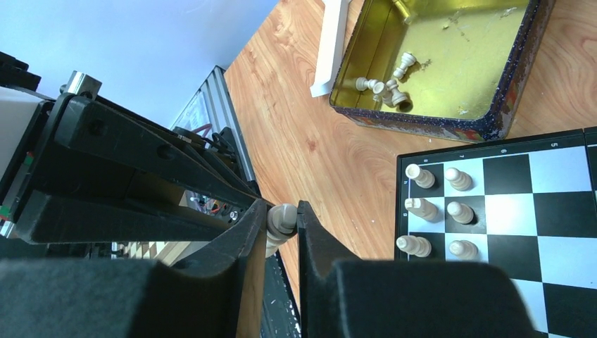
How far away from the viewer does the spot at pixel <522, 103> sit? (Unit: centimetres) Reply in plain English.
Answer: Relative to the camera, the spot at pixel <522, 103> sits at a depth of 26.1 centimetres.
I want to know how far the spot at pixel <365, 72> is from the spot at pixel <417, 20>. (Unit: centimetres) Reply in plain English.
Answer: A straight line from the spot at pixel <365, 72> to the spot at pixel <417, 20> would be 8.3 centimetres long.
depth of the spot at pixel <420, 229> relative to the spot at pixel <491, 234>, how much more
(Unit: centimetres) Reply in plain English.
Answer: Taking the spot at pixel <491, 234> as the reference, the spot at pixel <420, 229> is farther away by 3.8 centimetres.
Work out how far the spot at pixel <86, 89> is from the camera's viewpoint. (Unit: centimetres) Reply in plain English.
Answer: The camera is separated from the spot at pixel <86, 89> by 14.2 centimetres.
